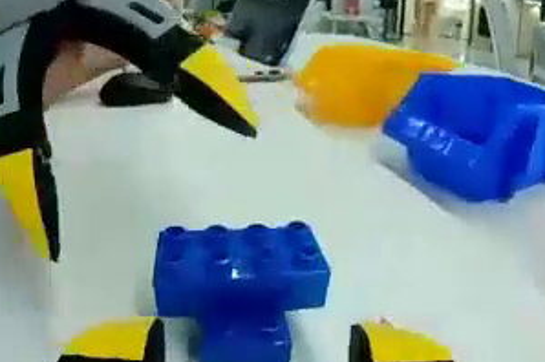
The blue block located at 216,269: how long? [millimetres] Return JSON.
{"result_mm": 64}

